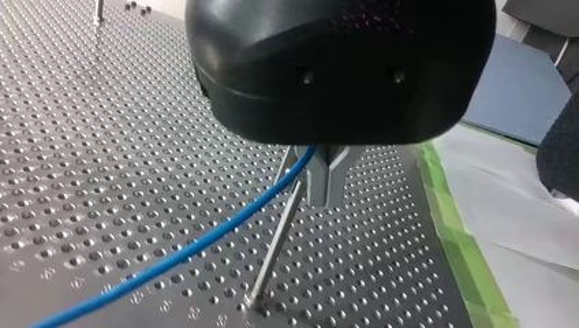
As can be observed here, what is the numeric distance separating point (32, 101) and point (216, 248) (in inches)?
10.37

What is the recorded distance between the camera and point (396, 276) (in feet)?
1.277

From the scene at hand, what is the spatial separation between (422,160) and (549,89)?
706 mm

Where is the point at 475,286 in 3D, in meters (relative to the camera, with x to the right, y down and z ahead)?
(0.181, 0.109, 0.416)

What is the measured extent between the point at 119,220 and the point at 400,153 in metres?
0.428

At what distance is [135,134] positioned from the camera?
1.461 ft

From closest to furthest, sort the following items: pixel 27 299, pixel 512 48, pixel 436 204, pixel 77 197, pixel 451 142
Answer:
pixel 27 299, pixel 77 197, pixel 436 204, pixel 451 142, pixel 512 48

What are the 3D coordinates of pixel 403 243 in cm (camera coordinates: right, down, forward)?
(11.5, 7.0, 43.6)

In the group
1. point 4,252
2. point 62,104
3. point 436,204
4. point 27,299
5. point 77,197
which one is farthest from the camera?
point 436,204

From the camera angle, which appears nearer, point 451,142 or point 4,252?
point 4,252

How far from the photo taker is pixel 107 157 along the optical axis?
15.68 inches

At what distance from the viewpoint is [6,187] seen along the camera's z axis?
32.6 centimetres

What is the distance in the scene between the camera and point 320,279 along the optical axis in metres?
0.353

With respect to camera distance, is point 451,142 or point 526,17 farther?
point 526,17

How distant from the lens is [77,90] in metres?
0.479

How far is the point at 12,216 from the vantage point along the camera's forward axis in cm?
30.6

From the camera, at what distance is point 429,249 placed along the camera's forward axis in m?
0.442

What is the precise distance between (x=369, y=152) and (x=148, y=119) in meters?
0.302

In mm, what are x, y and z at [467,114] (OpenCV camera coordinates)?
(386, -140, 925)

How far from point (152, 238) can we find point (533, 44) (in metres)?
1.408

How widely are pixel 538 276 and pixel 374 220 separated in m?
0.199

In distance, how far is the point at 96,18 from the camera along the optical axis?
26.57 inches

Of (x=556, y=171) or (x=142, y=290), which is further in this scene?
(x=556, y=171)
